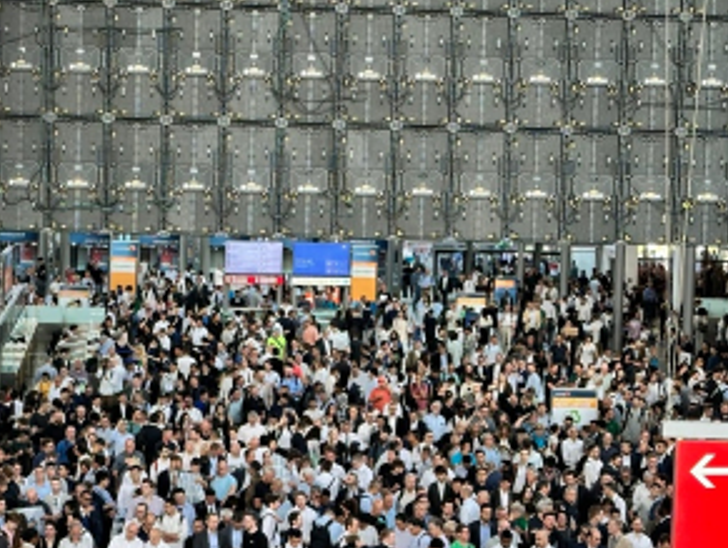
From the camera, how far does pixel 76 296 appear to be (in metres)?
45.2

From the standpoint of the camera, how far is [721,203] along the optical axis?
19.9 metres

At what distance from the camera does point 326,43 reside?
1938cm

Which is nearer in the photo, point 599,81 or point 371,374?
point 599,81

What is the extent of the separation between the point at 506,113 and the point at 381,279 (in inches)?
1477

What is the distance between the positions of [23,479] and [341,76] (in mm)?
6457

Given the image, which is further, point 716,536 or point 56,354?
point 56,354

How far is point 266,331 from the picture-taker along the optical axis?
39.4 metres

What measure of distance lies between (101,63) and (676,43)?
5109 millimetres

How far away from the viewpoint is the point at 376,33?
19.4 meters

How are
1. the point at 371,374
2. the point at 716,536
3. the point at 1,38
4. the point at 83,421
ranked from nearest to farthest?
the point at 716,536 → the point at 1,38 → the point at 83,421 → the point at 371,374

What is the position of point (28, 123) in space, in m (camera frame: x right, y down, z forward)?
(-2.94, -1.32, 19.22)

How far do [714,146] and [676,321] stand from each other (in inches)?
1006

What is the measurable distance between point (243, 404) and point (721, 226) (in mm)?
10641

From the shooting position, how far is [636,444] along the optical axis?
28.7 meters

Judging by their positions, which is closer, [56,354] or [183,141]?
[183,141]

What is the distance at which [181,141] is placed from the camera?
63.5ft

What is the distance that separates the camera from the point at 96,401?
98.6ft

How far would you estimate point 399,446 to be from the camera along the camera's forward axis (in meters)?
25.0

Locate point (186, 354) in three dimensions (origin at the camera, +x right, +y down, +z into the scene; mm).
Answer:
(-2846, 1284, 35226)

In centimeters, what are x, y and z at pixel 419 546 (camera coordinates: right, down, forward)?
(51, 254, 2056)

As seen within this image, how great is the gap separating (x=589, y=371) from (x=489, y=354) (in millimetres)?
3076

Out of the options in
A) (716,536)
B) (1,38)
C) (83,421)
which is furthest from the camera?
(83,421)
